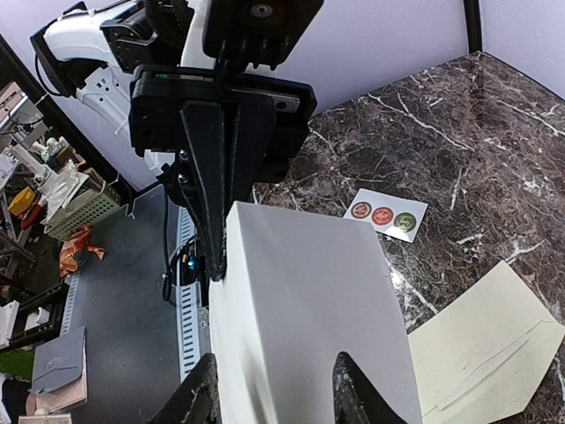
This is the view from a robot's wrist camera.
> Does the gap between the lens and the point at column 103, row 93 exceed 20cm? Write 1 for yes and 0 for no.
1
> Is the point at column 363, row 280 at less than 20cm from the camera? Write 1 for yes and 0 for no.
1
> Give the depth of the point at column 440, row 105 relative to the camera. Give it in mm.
512
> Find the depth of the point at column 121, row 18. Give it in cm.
20.8
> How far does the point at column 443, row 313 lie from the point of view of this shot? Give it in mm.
302
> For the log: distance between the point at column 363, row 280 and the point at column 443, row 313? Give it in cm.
25.7
